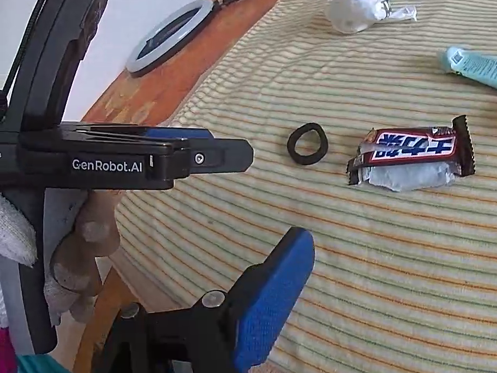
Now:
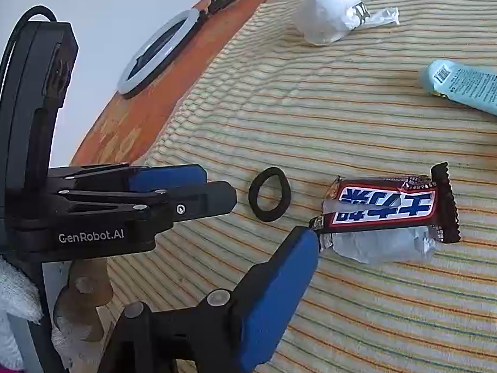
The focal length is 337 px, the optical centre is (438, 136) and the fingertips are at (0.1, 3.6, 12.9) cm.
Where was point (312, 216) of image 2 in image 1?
[349, 158]
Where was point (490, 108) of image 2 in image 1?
[495, 83]
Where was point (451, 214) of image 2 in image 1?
[468, 155]
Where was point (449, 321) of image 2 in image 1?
[468, 233]
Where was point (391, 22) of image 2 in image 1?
[410, 18]
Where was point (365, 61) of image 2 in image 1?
[388, 47]
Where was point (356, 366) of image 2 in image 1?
[389, 276]
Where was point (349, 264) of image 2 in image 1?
[383, 193]
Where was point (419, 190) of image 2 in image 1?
[443, 135]
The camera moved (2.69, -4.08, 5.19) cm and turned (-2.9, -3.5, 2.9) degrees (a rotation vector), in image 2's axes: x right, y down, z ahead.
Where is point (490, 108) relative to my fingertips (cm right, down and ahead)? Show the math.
Same point in image 1: (495, 83)
Lens distortion: small
Corrected for the turn = (495, 83) rotated by (2.9, 3.5, -2.9) degrees = (514, 61)
Disparity in y = 61 - 108 = -47 px
Pixels from centre = 61 - 136 = -75 px
Depth = (focal length · move down - pixels from centre · move ahead) / disparity = (337 · (-4.08) - (-75) · 5.19) / (-47) = (-1374.96 - (-389.25)) / (-47) = -985.71 / (-47) = 21.0 cm
Right of the camera = (x - centre x) · depth / focal length = (490 - 438) · 21.0 / 337 = 3.2 cm
Down from the camera = (y - centre y) · depth / focal length = (108 - 136) · 21.0 / 337 = -1.7 cm
Offset = (right, down, depth) - fingertips = (3.2, -1.7, 21.0) - (0.1, 3.6, 12.9) = (3.1, -5.3, 8.1) cm
Between the fingers? no
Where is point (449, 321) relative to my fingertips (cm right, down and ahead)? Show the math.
Same point in image 1: (468, 233)
Lens distortion: too large to triangulate
Depth by eye ≈ 14.1 cm
Right of the camera ≈ 0.5 cm
Down from the camera ≈ 8.7 cm
Offset = (right, down, depth) - fingertips = (0.5, 8.7, 14.1) - (0.1, 3.6, 12.9) = (0.4, 5.1, 1.2) cm
Between the fingers? no
